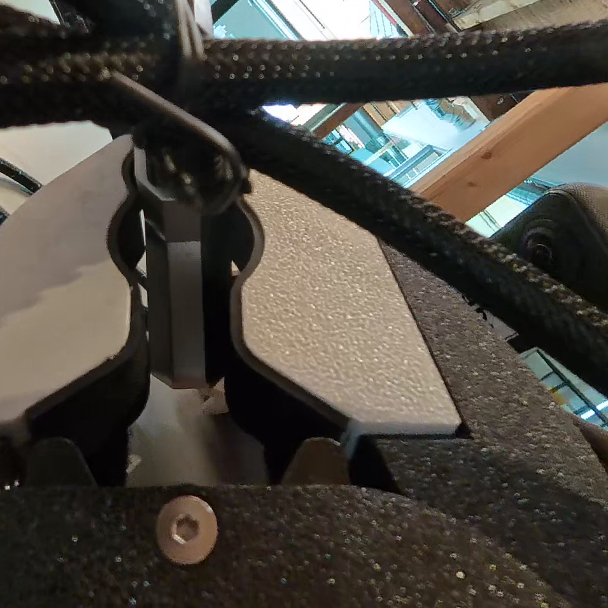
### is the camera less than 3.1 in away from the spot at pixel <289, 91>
yes

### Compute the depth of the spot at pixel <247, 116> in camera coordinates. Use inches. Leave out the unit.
2.6

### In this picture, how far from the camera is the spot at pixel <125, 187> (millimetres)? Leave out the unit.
97

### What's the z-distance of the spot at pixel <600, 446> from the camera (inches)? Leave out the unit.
15.3

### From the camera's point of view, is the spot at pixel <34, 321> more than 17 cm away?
no

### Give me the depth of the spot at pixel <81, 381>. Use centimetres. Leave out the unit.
6.7

